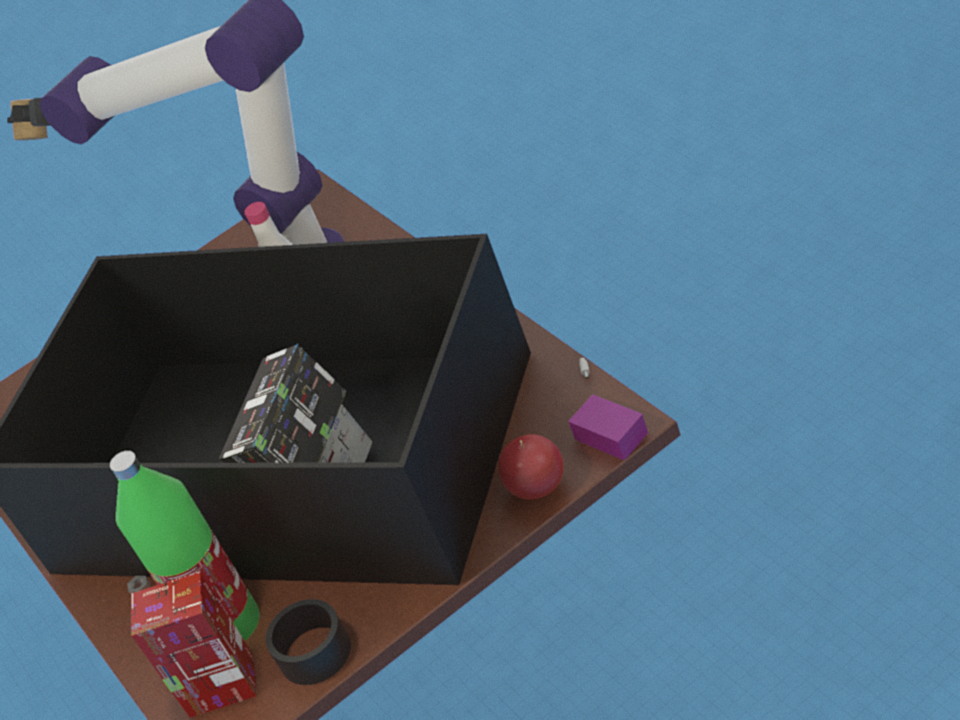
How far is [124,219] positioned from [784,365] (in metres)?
1.898

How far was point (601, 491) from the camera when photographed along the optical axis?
207.3cm

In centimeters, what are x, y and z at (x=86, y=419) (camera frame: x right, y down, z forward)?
(-55.2, 8.3, 229.9)

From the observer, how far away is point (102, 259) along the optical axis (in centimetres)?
233.4

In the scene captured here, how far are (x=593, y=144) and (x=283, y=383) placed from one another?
2054mm

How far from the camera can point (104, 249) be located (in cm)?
422.0

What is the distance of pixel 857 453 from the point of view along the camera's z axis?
9.931 ft

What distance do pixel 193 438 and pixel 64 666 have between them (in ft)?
3.552

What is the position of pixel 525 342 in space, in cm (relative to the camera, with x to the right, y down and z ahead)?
(6.2, -2.4, 224.7)

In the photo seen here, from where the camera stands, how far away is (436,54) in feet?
14.555

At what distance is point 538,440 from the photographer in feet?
6.699

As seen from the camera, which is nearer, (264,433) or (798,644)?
(264,433)

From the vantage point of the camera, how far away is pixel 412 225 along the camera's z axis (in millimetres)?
3917

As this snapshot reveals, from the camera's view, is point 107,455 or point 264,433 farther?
point 107,455

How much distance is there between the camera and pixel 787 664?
2.746 meters

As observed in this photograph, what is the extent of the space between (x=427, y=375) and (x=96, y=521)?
0.495 meters
